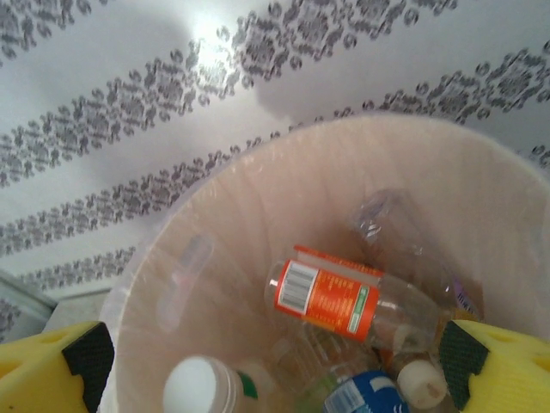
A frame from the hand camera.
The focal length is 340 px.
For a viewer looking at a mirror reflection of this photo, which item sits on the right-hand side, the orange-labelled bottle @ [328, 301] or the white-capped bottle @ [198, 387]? the white-capped bottle
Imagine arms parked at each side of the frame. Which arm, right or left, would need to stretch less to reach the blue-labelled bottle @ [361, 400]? right
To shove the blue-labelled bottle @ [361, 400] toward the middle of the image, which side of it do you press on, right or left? right
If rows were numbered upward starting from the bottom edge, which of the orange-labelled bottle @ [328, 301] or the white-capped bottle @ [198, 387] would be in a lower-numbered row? the white-capped bottle
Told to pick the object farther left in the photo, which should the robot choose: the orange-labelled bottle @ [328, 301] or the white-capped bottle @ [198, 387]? the white-capped bottle
